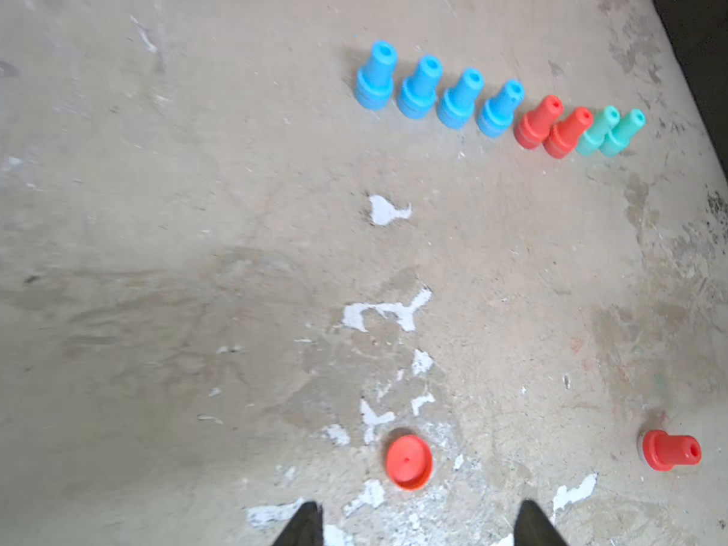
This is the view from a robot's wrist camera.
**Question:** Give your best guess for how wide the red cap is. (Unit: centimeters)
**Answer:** approximately 2.7 centimetres

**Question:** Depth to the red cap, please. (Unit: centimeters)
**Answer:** approximately 22.8 centimetres

